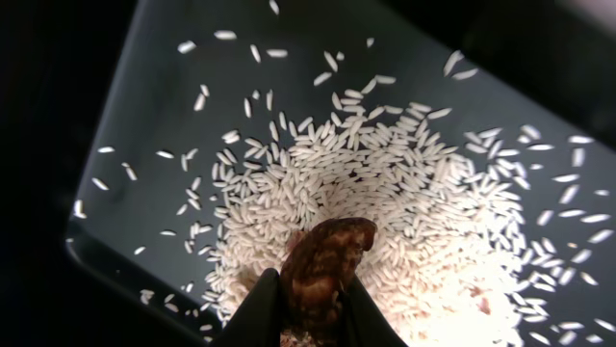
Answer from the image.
Operator: Let me know the depth of the small brown food scrap seen at (x=326, y=265). I need it in cm.
Robot: 8.5cm
Operator: Checking: how far is the point at (x=485, y=45) from my camera right now? I need it in cm.
Robot: 9.4cm
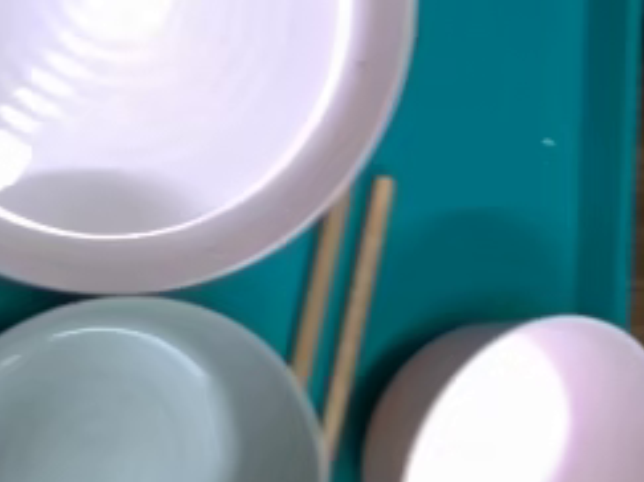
Operator: Let me know the depth of the large plate seen at (x=75, y=22). I need it in cm.
Robot: 25.2cm
Operator: Checking: how far is the point at (x=327, y=380) from my camera right now? I need it in cm.
Robot: 30.1cm
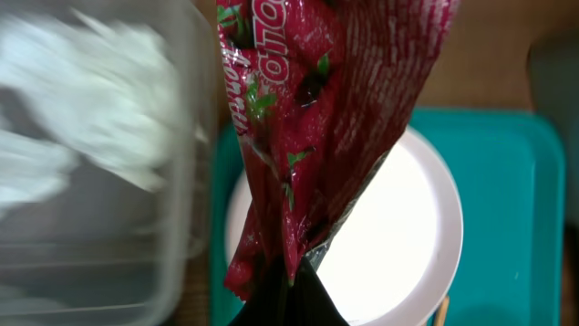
Operator: Let me know the depth of the red crinkled wrapper seen at (x=316, y=117). I need it in cm.
Robot: 9.5cm
Operator: Checking: how far is the point at (x=395, y=268) from my camera right now? I need it in cm.
Robot: 24.8cm
